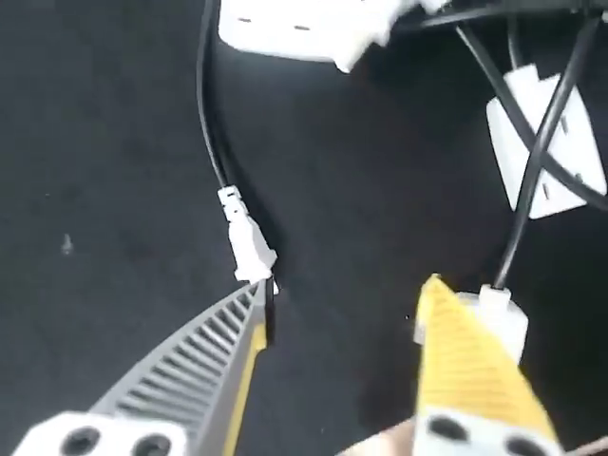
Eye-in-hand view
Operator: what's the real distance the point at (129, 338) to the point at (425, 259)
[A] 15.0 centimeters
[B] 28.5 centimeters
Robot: A
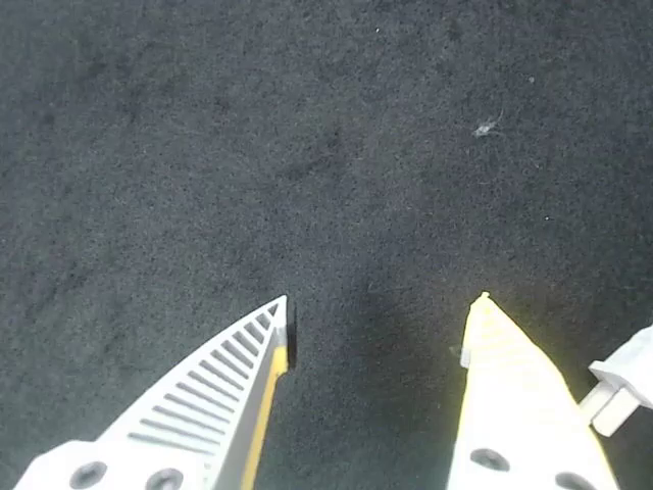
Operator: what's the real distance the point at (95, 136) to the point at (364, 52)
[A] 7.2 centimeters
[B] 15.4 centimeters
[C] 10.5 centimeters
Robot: C
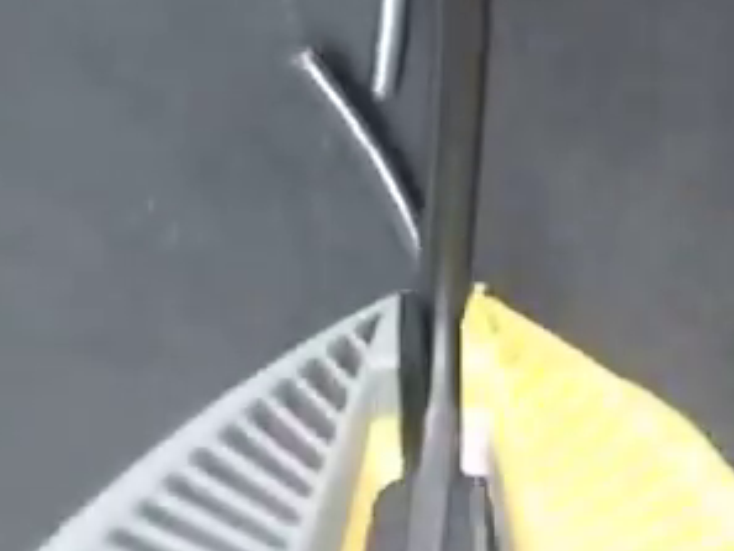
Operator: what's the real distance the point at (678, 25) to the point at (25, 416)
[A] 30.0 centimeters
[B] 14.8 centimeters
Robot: B
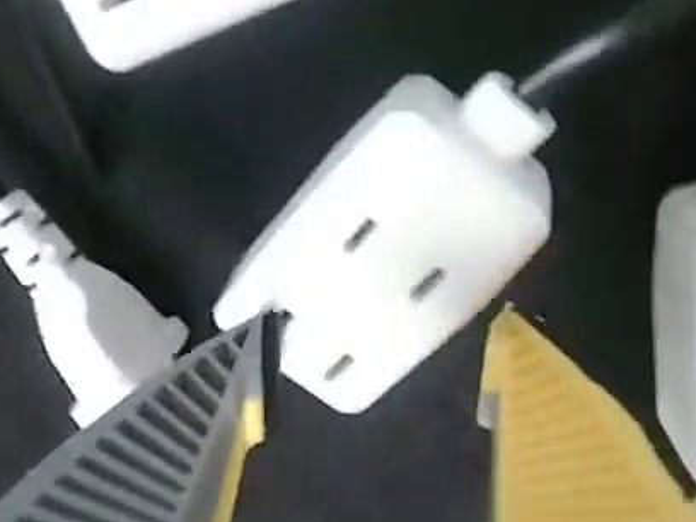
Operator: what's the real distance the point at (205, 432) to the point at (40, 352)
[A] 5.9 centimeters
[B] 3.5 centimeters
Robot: A
